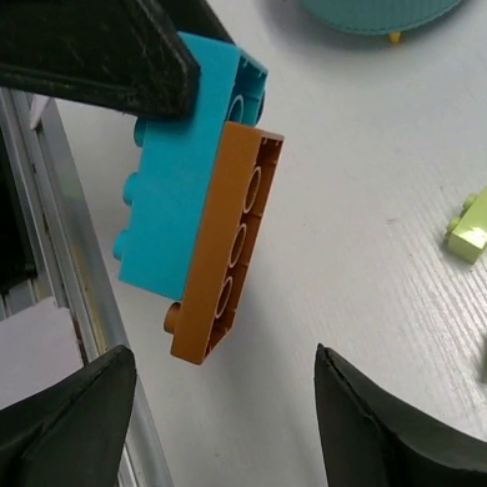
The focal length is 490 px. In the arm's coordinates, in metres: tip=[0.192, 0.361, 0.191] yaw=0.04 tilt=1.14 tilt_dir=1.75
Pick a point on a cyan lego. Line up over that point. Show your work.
Cyan lego: at (164, 194)
Where the gripper would land: (223, 359)
Gap right in the image ≈ -0.003 m
Gap up in the image ≈ 0.036 m
Image right, in the arm's axes = (cos(yaw), sin(yaw)) = (cos(0.04), sin(0.04)) = (0.999, 0.040)
Image up, in the arm's axes = (-sin(yaw), cos(yaw)) = (-0.040, 0.999)
Move = gap right × image right + gap up × image up = -0.003 × (0.999, 0.040) + 0.036 × (-0.040, 0.999) = (-0.004, 0.036) m
Goal = tip + move = (0.192, 0.361) + (-0.004, 0.036) = (0.188, 0.397) m
Distance to move = √((-0.004)² + 0.036²) = 0.036 m
Lined up before moving (within 0.02 m)? 0.036 ≥ 0.02, so no
